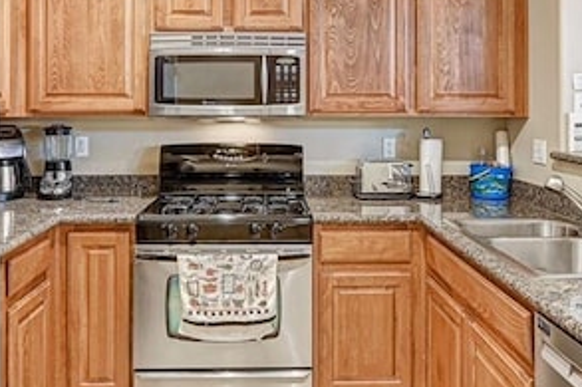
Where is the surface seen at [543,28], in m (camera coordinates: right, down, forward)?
(1.19, -0.79, 2.85)

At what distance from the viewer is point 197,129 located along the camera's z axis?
11.0 feet

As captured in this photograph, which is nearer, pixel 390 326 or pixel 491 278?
pixel 491 278

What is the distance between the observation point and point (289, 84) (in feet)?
9.76

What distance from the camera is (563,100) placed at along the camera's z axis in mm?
2729

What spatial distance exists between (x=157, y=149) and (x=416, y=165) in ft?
4.61

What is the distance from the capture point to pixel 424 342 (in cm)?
288

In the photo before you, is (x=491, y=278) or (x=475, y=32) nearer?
(x=491, y=278)

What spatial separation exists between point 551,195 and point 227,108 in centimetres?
157

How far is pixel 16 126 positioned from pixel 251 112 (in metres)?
1.33

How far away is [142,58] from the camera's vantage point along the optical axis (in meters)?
2.99

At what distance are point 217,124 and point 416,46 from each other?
1141 millimetres

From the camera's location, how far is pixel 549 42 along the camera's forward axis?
280 centimetres

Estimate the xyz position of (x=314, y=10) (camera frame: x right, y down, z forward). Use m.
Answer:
(0.12, -0.92, 2.99)

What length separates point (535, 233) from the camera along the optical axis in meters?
2.63

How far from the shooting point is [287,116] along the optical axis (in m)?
3.09

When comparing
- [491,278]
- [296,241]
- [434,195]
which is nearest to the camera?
[491,278]

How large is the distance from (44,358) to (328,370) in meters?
1.24

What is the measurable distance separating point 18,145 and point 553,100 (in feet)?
8.67

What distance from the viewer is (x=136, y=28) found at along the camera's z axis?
2.97 metres

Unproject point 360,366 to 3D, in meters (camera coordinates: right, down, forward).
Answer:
(0.31, 0.76, 2.90)

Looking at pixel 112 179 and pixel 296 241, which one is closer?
pixel 296 241

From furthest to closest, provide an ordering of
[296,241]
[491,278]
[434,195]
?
1. [434,195]
2. [296,241]
3. [491,278]
